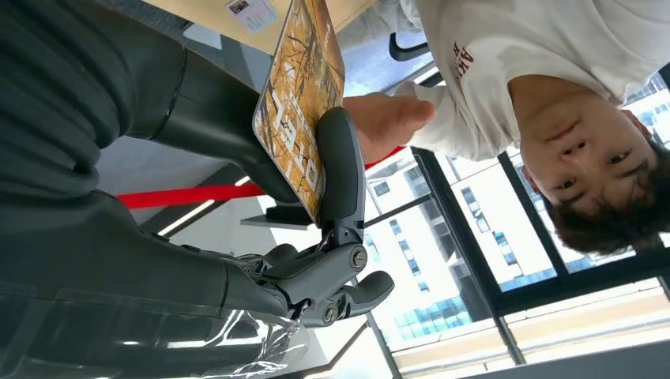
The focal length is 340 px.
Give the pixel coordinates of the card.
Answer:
(300, 95)

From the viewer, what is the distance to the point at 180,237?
3.321 m
